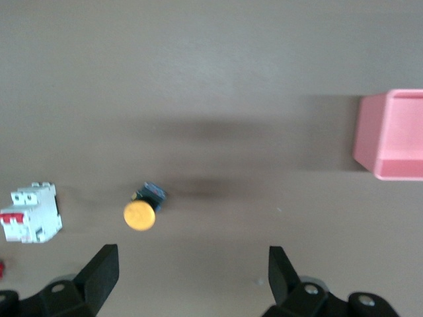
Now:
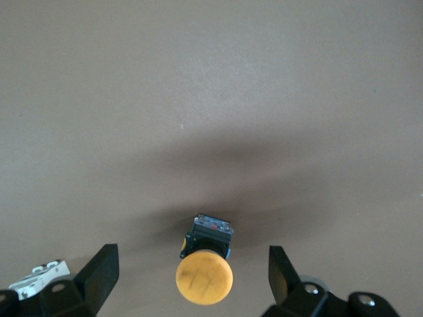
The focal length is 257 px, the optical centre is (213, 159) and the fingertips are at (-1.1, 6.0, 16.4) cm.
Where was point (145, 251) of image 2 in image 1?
[109, 194]
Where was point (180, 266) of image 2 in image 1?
[128, 205]
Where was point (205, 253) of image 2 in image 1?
[143, 203]
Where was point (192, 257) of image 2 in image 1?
[136, 203]
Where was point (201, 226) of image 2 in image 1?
[147, 190]
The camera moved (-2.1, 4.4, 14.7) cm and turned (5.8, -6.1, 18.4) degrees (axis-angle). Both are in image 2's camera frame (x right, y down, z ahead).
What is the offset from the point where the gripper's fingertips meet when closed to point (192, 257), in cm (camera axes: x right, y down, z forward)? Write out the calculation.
Same point in image 1: (136, 203)
Lens distortion: small
Without the rotation = (136, 203) rotated by (-5.8, 6.1, -18.4) degrees = (185, 247)
Disparity in y = 247 - 257 = -10 px
Pixels from centre = 247 - 159 = 88 px
Depth = (focal length · move down - pixels from centre · move ahead) / disparity = (257 · 4.4 - 88 · 14.7) / (-10) = (1130.8 - 1293.6) / (-10) = -162.8 / (-10) = 16.3 cm
Right of the camera = (x - centre x) · depth / focal length = (192 - 213) · 16.3 / 257 = -1.3 cm
Down from the camera = (y - centre y) · depth / focal length = (257 - 159) · 16.3 / 257 = 6.2 cm
Offset = (right, down, depth) - fingertips = (-1.3, 6.2, 16.3) - (-1.1, 6.0, 16.4) = (-0.2, 0.2, -0.1) cm
Between the fingers? yes
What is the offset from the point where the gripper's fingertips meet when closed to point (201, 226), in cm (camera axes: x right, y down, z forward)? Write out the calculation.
Same point in image 1: (147, 190)
Lens distortion: small
Without the rotation = (147, 190) rotated by (-5.8, 6.1, -18.4) degrees = (191, 231)
Disparity in x = 191 - 201 = -10 px
Pixels from centre = 191 - 213 = -22 px
Depth = (focal length · move right - pixels from centre · move ahead) / disparity = (257 · (-2.1) - (-22) · 14.7) / (-10) = (-539.7 - (-323.4)) / (-10) = -216.3 / (-10) = 21.6 cm
Right of the camera = (x - centre x) · depth / focal length = (201 - 213) · 21.6 / 257 = -1.0 cm
Down from the camera = (y - centre y) · depth / focal length = (226 - 159) · 21.6 / 257 = 5.6 cm
Offset = (right, down, depth) - fingertips = (-1.0, 5.6, 21.6) - (-1.1, 6.0, 16.4) = (0.1, -0.4, 5.2) cm
Between the fingers? no
